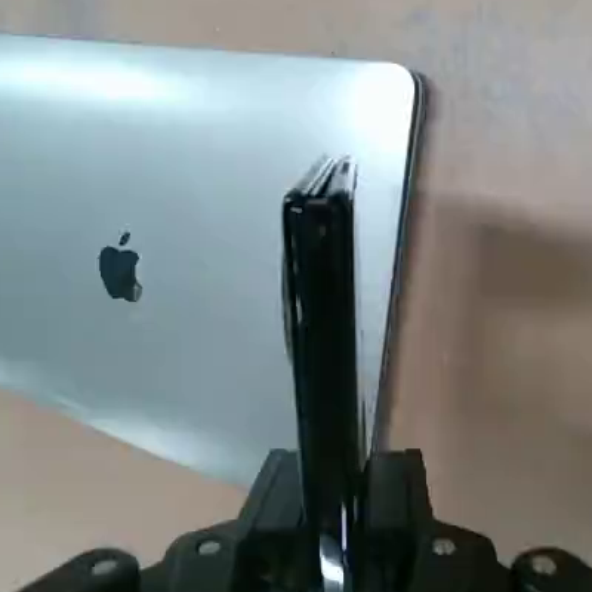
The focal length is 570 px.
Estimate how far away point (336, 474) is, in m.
0.108
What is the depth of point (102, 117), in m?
0.280
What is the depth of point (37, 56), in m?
0.290
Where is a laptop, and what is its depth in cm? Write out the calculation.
Location: (117, 176)
Edges: (145, 449), (176, 48)
Span in the image = √((176 - 145)² + (449 - 48)²) = 402 px
Physical span ≈ 21.1 cm
Distance from the camera = focal length × physical span / span in the image = 570 × 21.1 / 402 = 29.9 cm
